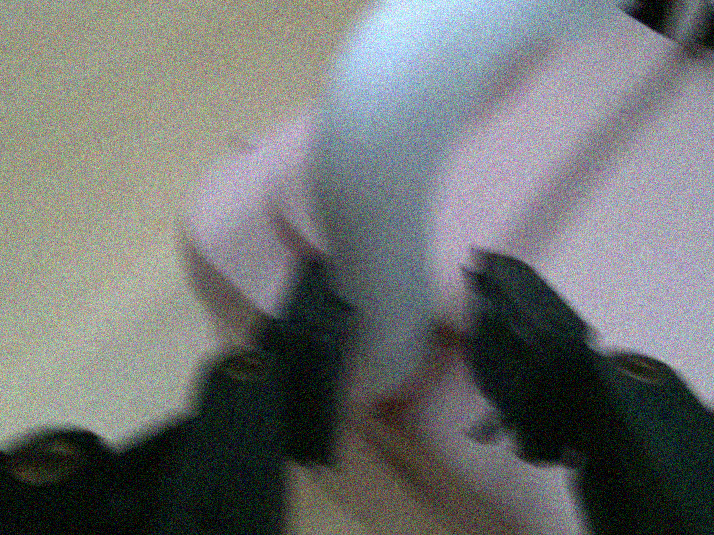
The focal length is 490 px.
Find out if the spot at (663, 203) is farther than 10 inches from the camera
no
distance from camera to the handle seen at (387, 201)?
That's 2.8 inches.
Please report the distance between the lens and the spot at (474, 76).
The depth is 2.6 inches.
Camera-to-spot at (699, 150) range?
It's roughly 6.3 inches from the lens.
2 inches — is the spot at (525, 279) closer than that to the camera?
no
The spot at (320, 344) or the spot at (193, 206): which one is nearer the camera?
Looks like the spot at (320, 344).
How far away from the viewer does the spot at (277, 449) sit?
It's roughly 2.2 inches from the lens.
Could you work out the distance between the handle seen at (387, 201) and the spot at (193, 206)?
Approximately 3.0 inches.
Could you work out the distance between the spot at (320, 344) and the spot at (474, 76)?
Roughly 1.7 inches.
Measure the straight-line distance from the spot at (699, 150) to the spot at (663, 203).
1.3 inches
